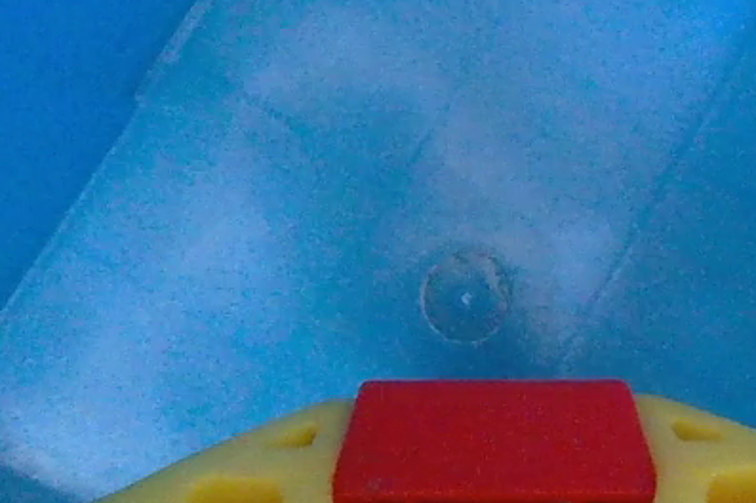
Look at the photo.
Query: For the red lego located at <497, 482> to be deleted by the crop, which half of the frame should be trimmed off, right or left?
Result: Right.
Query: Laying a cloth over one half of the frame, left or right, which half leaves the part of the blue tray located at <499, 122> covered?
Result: Right.
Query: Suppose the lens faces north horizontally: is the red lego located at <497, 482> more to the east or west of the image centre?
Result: East.
